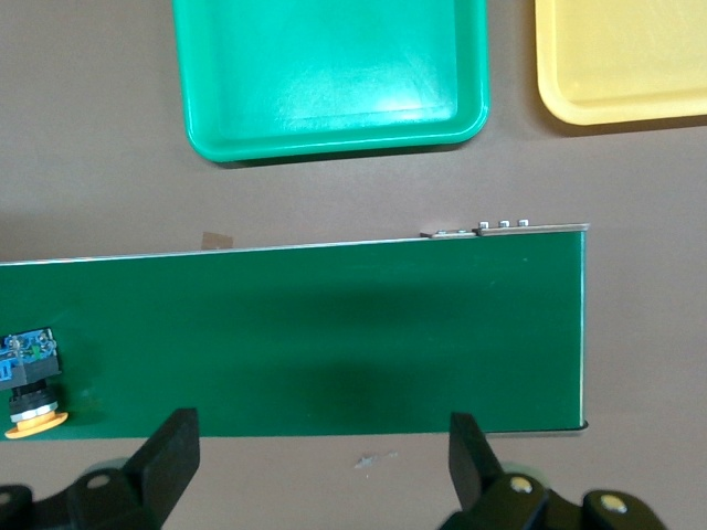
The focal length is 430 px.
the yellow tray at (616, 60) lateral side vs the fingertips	right
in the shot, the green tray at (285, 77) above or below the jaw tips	above
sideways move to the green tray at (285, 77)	left: 1.9 inches
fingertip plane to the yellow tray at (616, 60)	8.1 inches
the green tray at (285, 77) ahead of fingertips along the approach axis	9.1 inches
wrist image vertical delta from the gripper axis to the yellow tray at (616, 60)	up: 8.2 inches
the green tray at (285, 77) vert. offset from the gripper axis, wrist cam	up: 7.9 inches
